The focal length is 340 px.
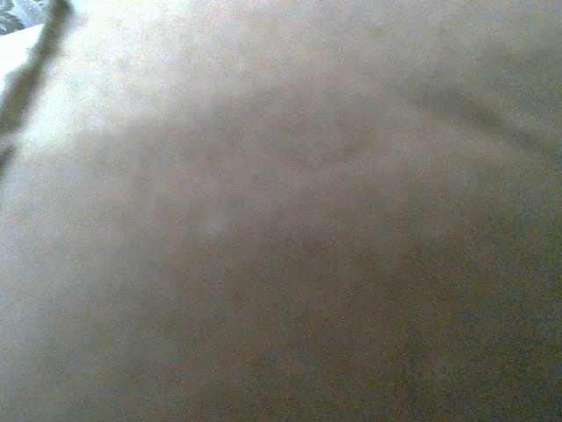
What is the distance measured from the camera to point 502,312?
81mm

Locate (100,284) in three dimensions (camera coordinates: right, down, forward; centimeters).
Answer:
(-5.3, 2.1, 9.9)

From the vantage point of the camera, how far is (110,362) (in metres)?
0.089

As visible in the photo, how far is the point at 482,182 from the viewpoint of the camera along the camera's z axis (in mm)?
93

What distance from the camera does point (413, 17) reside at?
5.00 inches

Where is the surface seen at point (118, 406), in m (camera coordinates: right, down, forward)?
(-0.040, 0.048, 0.083)

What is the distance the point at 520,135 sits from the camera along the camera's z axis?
0.323 feet

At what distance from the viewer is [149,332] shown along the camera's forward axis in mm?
90

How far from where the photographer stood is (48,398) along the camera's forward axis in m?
0.087

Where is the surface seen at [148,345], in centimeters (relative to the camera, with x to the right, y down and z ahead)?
(-3.5, 3.5, 8.9)

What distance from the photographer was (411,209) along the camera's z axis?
0.306 ft

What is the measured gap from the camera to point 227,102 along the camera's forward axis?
0.121m
